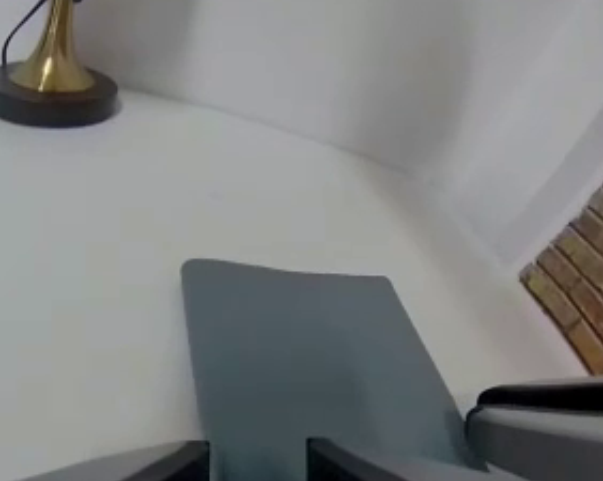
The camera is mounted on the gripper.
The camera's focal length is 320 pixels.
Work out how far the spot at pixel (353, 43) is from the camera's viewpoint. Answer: Around 429mm.
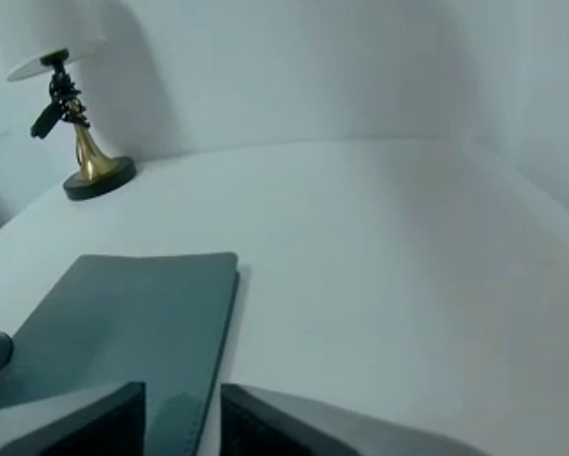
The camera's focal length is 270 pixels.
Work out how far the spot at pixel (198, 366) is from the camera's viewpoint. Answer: Around 123mm.
